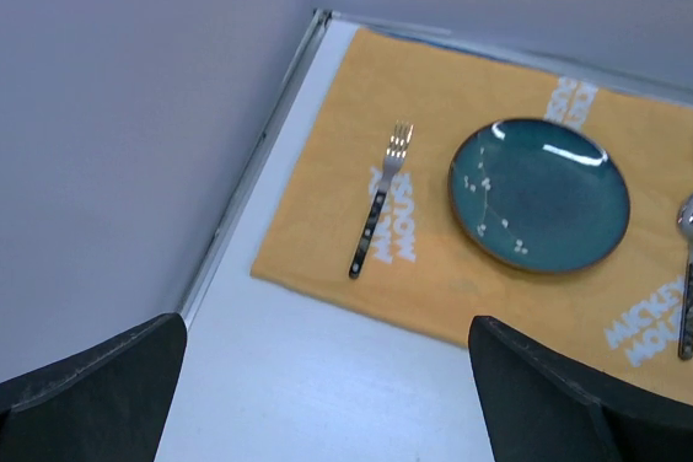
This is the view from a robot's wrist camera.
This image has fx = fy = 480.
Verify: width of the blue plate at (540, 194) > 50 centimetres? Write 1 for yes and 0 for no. 0
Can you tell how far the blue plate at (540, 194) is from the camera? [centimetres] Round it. Approx. 58 centimetres
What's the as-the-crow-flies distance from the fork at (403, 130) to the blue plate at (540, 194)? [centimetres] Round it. Approx. 19 centimetres
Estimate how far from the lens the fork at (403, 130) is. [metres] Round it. Approx. 0.62 metres
